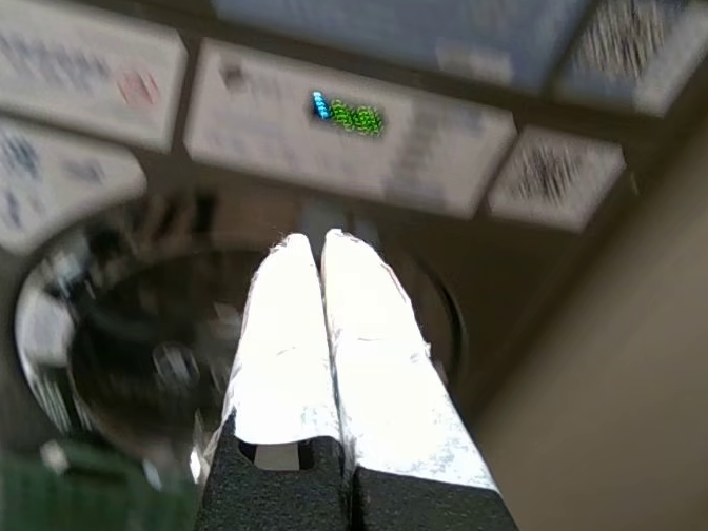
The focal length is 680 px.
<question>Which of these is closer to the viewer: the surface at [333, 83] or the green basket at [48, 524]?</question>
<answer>surface at [333, 83]</answer>
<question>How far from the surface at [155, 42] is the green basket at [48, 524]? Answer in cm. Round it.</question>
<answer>80</answer>
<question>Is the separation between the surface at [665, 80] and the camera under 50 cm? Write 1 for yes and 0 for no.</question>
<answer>0</answer>
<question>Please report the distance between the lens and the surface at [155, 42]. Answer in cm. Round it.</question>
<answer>55</answer>
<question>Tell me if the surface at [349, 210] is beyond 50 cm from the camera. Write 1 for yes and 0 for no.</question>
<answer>1</answer>
